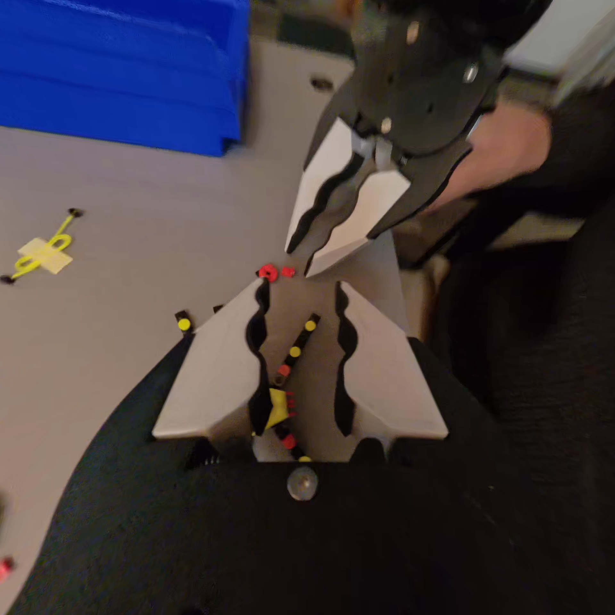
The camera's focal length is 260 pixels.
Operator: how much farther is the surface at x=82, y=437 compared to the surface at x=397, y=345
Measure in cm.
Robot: 7.1
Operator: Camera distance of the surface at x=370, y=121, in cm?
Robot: 15.6
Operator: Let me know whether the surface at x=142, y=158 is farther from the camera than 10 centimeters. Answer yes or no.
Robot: yes
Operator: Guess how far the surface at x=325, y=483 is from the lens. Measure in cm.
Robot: 5.1
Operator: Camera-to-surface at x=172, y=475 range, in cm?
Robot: 5.5
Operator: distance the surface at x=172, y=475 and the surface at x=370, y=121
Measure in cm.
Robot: 19.1
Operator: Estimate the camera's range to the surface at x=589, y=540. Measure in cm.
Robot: 13.8
